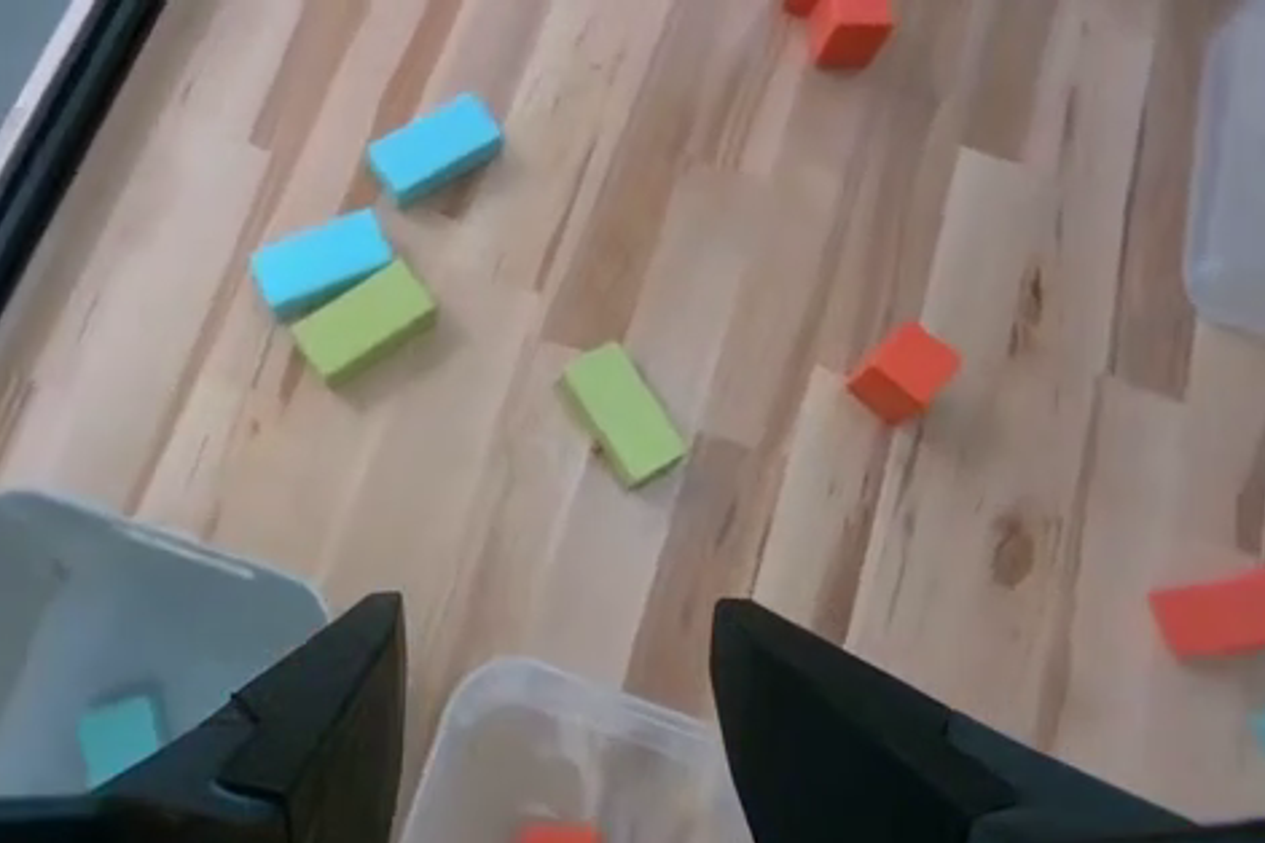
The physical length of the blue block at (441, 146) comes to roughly 6.3 centimeters.
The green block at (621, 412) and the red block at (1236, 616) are 27.2 centimeters apart.
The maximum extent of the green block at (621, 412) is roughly 6.3 centimeters.
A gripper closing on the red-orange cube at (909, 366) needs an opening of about 4.1 centimeters.
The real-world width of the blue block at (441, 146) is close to 3.3 centimeters.
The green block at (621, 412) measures 3.2 centimeters across.
